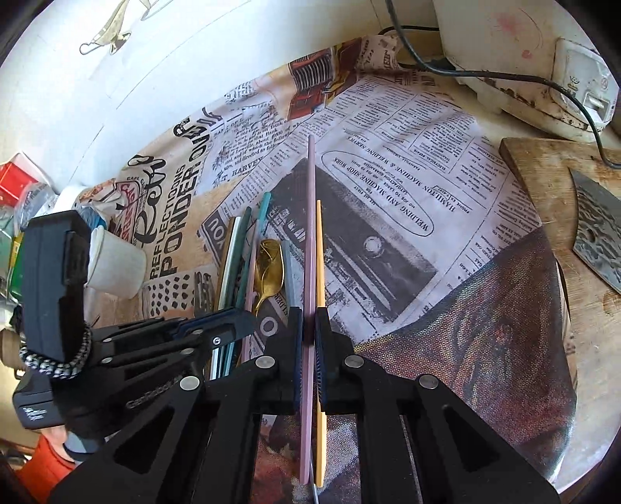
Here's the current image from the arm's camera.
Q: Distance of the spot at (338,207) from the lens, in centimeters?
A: 19.9
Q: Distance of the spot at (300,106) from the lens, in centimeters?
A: 28.4
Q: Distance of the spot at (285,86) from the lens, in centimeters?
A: 29.8
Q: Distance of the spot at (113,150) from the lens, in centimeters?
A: 35.8
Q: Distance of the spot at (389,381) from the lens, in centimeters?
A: 6.6
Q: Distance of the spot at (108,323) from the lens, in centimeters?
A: 32.2
